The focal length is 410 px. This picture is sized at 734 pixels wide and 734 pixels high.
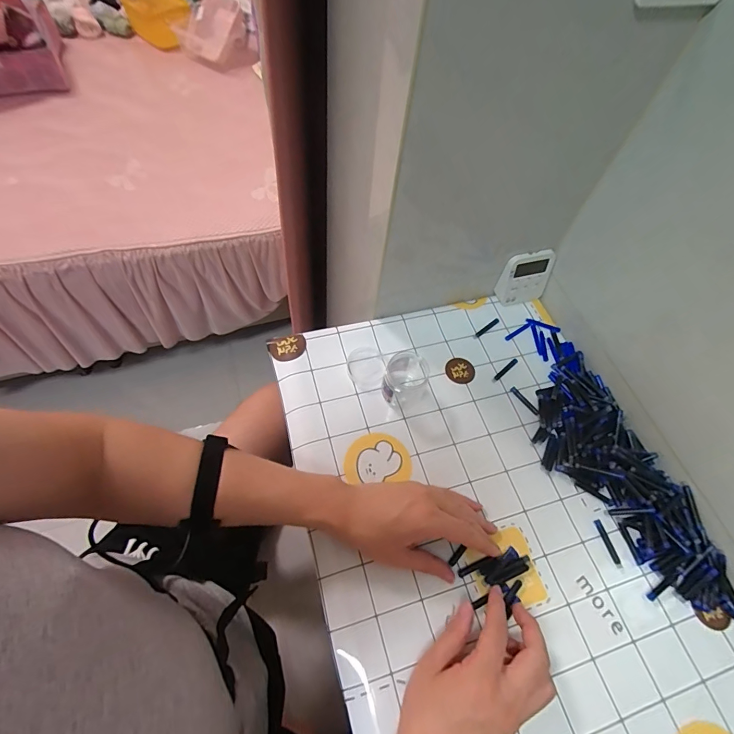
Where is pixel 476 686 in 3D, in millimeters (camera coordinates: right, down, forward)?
(90, 262, 336)

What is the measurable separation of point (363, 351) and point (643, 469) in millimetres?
370

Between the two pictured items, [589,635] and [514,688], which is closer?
[514,688]

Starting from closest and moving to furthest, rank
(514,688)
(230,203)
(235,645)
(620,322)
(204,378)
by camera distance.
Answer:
(514,688) < (235,645) < (620,322) < (230,203) < (204,378)

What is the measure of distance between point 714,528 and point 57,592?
0.610 meters

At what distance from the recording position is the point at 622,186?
49.2cm

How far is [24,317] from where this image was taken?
0.954m

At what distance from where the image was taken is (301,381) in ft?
1.732

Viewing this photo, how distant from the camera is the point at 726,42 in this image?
36.4 cm

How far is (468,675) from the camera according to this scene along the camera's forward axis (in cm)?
34.3

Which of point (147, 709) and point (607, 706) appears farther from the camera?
point (607, 706)

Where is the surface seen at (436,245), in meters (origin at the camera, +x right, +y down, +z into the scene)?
(0.118, -0.208, 0.698)

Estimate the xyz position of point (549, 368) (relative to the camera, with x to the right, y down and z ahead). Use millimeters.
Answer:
(255, 2, 573)

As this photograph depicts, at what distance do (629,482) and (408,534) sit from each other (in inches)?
11.22

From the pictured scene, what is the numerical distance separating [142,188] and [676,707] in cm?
133.4

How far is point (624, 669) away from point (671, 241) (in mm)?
456

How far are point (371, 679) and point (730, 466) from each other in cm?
42.5

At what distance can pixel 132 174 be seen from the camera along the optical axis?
1031 mm

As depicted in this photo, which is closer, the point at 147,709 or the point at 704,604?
the point at 147,709

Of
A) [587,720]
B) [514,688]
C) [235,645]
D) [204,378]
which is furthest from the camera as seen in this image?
[204,378]

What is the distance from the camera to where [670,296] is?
1.540ft

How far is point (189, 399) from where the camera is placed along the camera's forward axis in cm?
140.6

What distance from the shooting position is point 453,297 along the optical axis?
2.025 feet
